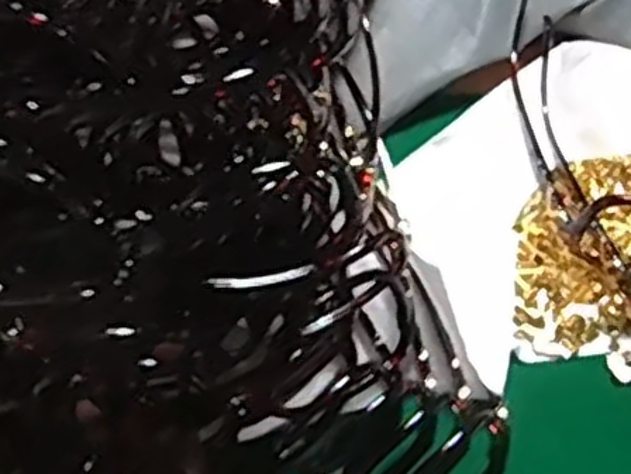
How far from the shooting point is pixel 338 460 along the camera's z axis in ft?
1.222

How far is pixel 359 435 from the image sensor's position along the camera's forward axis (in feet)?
1.236

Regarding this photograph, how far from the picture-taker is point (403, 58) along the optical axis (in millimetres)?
436

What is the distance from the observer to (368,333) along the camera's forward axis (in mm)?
394

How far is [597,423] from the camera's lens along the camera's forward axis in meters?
0.374

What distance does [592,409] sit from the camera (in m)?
0.377

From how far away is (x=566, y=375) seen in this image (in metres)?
0.384

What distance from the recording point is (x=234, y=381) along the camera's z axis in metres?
0.367

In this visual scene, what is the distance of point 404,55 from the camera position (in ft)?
1.431
